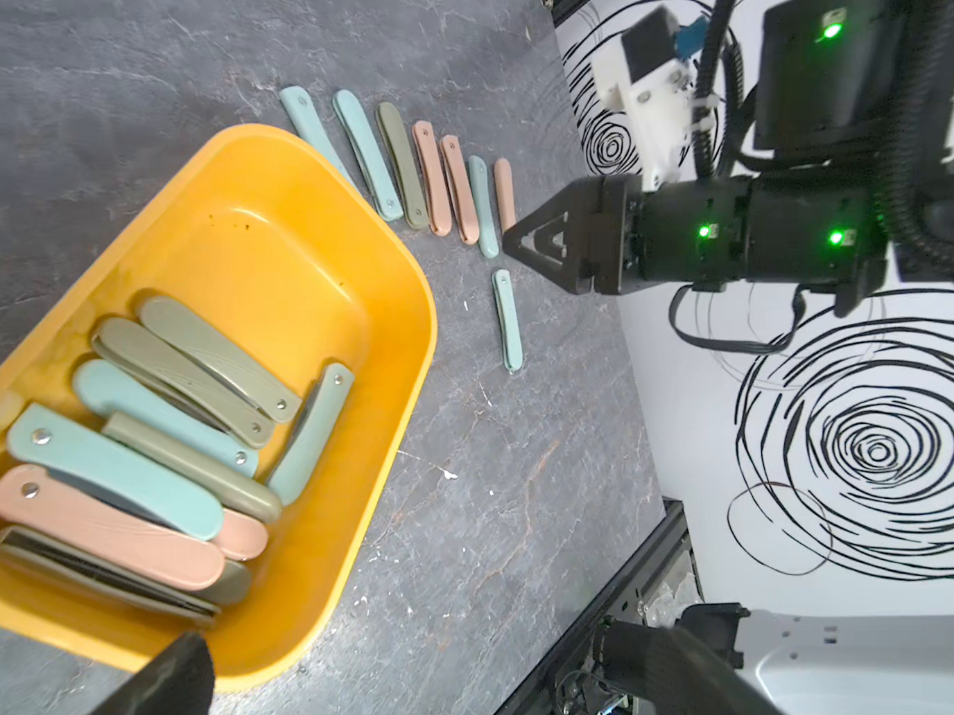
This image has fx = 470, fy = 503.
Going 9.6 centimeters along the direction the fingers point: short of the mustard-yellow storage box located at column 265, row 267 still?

yep

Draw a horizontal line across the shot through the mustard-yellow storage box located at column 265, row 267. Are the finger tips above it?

nope

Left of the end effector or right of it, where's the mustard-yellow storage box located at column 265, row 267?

left

